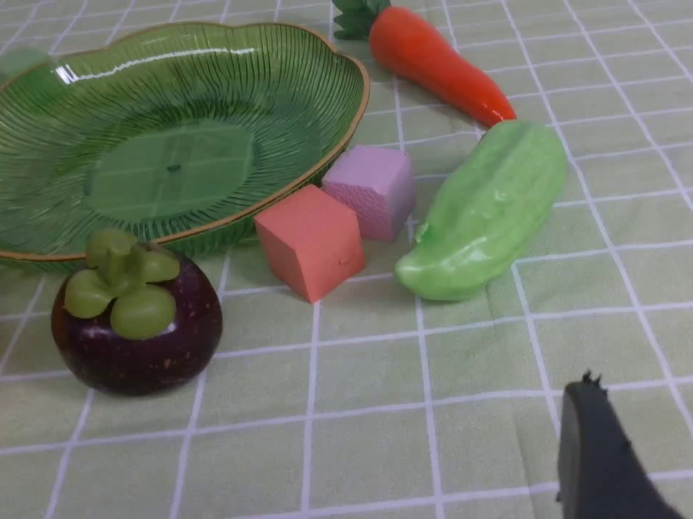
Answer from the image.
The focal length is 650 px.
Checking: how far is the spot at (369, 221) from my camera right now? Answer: Roughly 32.8 cm
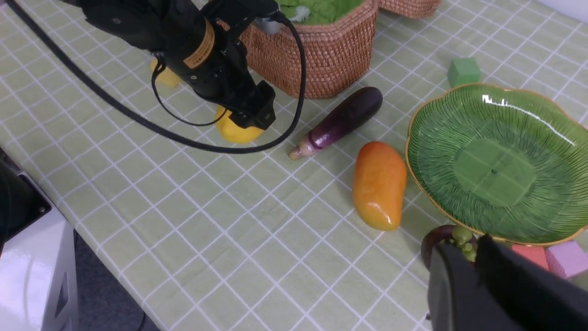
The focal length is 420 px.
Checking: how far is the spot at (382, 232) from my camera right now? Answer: Roughly 52.1 cm
